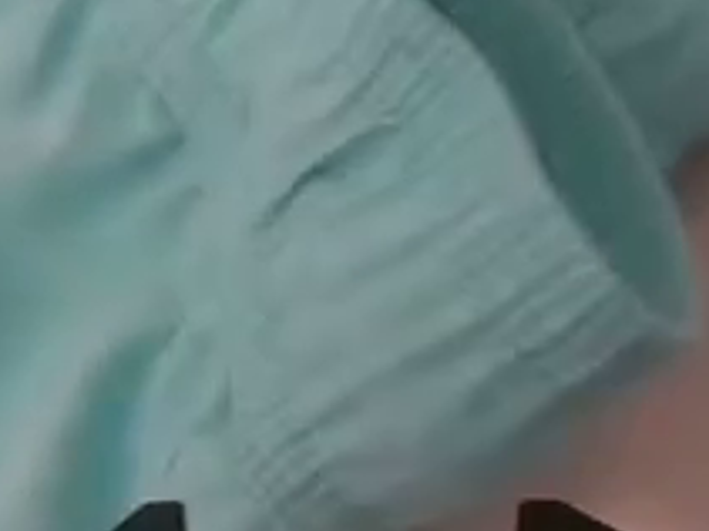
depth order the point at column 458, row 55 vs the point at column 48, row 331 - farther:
The point at column 48, row 331
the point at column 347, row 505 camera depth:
13.9 centimetres
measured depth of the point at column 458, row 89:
13.5 centimetres
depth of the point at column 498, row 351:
12.8 centimetres
